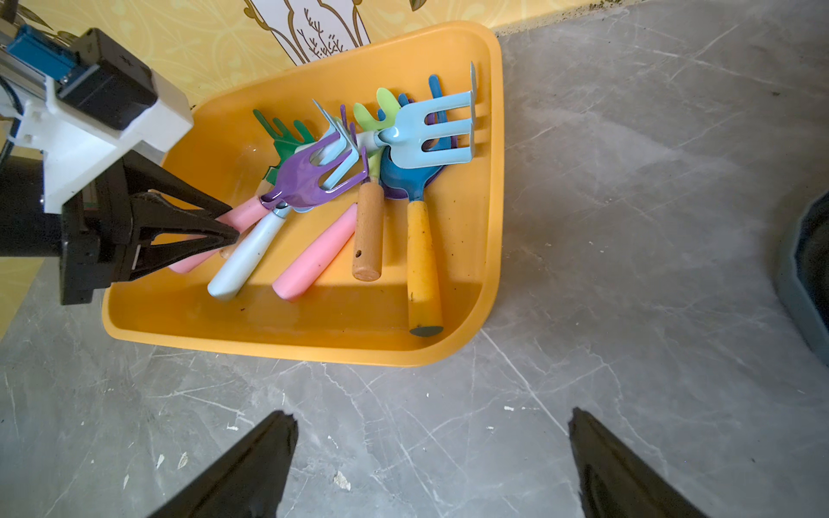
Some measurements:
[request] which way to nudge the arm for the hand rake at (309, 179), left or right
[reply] Left
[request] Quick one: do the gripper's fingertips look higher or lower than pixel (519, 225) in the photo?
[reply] Lower
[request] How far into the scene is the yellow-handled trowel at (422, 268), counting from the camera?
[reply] 0.214m
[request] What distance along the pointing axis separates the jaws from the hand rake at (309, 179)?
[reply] 0.194m
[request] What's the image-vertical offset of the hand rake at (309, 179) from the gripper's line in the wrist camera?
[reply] 0.033m up
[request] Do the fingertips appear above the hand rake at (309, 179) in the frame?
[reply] No
